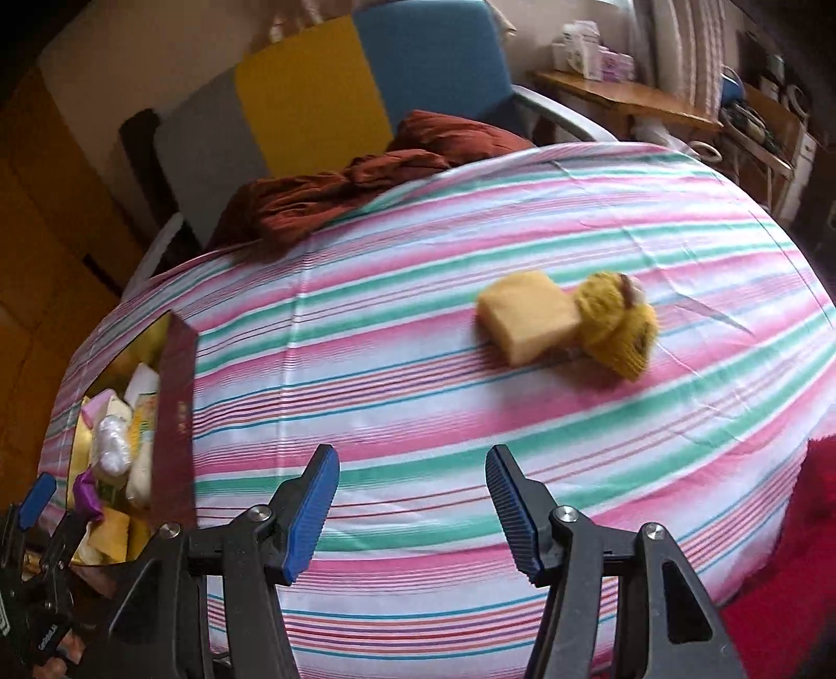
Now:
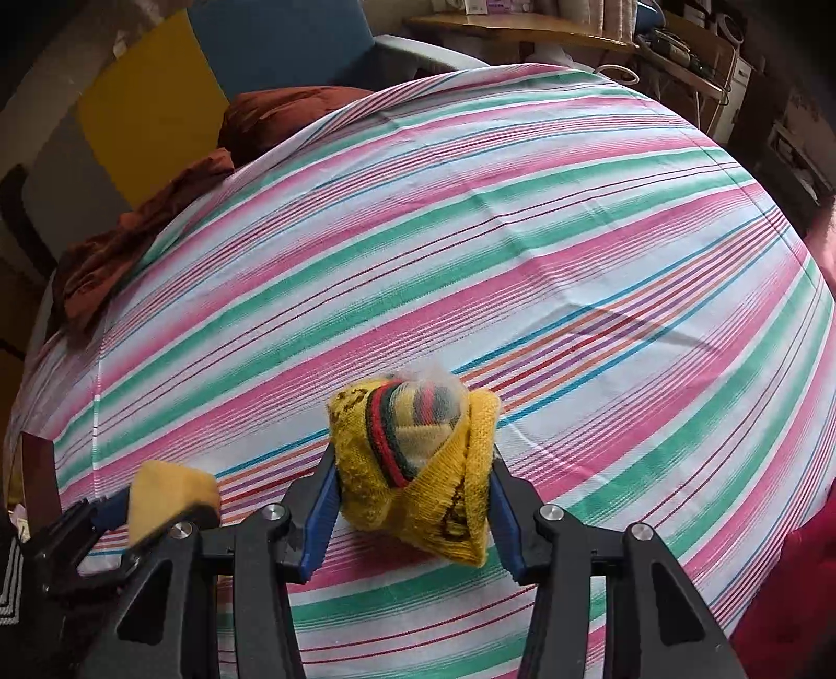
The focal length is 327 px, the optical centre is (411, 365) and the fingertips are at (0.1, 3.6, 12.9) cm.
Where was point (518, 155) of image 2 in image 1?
[646, 211]
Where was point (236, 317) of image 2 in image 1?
[480, 261]
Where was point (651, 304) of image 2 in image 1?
[717, 304]
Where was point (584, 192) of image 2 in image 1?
[683, 240]
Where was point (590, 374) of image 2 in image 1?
[688, 326]
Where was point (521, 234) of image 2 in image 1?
[651, 255]
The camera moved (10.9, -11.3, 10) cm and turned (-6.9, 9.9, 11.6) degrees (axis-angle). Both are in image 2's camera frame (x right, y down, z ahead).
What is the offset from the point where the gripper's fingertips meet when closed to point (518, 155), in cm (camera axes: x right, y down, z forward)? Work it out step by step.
In image 1: (646, 211)
Lens distortion: too large to triangulate
Depth by eye ≈ 20.9 cm
Right of the camera ≈ 8.5 cm
Down from the camera ≈ -16.6 cm
Offset = (right, down, depth) − fingertips = (8.5, -16.6, 20.9) − (0.1, 3.6, 12.9) = (8.4, -20.2, 8.0) cm
Would the fingertips close on that exact spot? no
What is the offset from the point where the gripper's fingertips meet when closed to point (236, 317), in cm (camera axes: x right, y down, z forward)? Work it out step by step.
In image 1: (480, 261)
Lens distortion: too large to triangulate
Depth by eye ≈ 19.7 cm
Right of the camera ≈ -11.9 cm
Down from the camera ≈ -3.2 cm
Offset = (right, down, depth) − fingertips = (-11.9, -3.2, 19.7) − (0.1, 3.6, 12.9) = (-12.0, -6.8, 6.8) cm
Would the fingertips close on that exact spot? no
